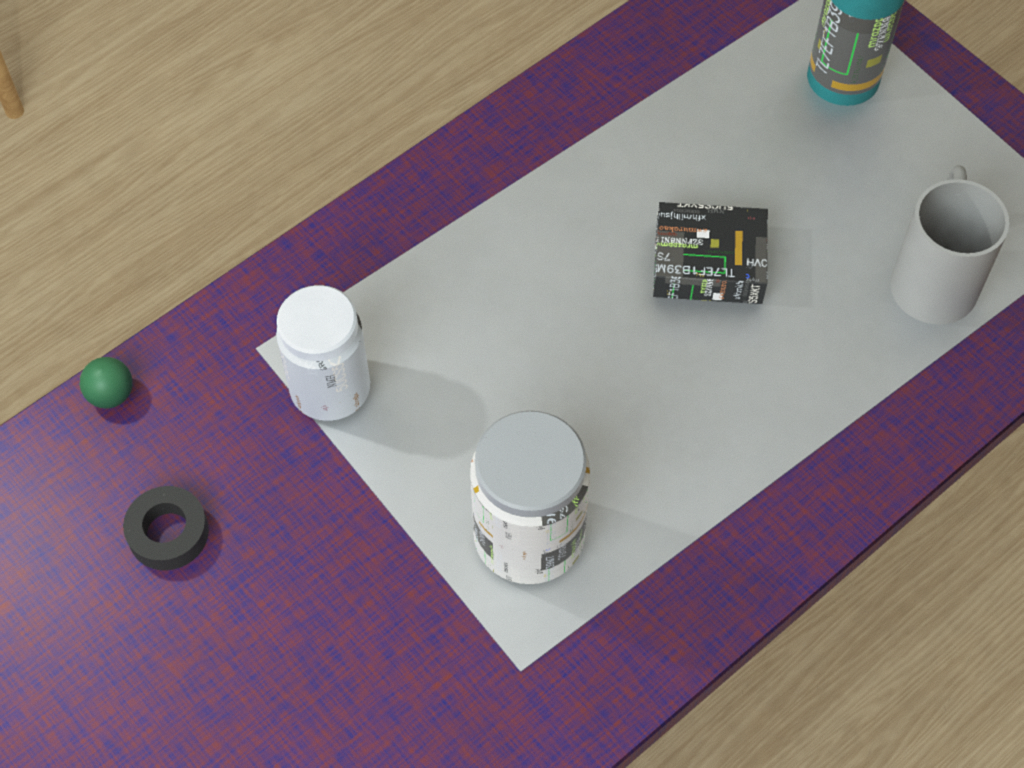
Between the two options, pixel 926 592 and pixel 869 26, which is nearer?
pixel 869 26

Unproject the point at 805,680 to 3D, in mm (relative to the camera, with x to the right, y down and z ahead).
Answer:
(369, 373, 2147)

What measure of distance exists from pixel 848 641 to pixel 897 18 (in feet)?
3.334

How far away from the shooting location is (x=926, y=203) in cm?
130.8

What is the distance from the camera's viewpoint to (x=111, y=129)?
8.421 ft

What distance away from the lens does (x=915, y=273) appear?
1.310 m

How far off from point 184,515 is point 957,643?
1239 mm

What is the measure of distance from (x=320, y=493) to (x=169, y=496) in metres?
0.111

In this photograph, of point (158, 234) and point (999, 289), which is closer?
point (999, 289)

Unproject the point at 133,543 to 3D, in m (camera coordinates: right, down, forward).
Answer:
(-0.275, 0.116, 1.241)

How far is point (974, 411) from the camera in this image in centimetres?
131.3

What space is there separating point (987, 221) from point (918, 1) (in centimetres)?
147.8

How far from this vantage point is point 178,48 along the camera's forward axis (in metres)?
2.642

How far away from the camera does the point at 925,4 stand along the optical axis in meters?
2.682

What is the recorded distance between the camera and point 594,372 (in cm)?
132.8

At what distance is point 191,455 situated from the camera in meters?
1.296

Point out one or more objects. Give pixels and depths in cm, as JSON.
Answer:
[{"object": "mug", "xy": [956, 227], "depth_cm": 134.4}, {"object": "jar", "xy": [323, 352], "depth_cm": 121.7}]
